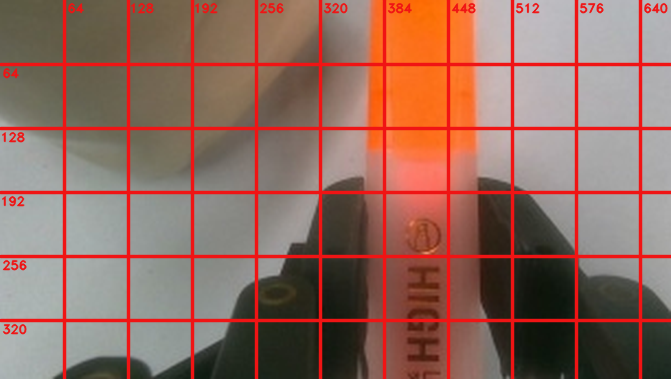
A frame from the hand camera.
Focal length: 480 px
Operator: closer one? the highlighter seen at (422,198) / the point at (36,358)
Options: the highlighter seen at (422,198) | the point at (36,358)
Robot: the highlighter seen at (422,198)
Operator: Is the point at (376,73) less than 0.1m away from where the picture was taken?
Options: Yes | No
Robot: Yes
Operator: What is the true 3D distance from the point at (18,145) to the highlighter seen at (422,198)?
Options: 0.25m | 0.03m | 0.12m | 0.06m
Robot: 0.12m
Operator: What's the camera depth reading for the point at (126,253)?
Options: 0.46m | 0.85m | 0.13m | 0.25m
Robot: 0.13m
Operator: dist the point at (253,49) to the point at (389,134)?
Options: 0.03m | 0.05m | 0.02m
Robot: 0.05m
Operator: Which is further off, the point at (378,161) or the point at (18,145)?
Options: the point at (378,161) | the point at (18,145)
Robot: the point at (18,145)
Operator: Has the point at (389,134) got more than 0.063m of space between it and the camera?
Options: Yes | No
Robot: Yes
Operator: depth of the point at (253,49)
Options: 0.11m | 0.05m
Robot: 0.11m
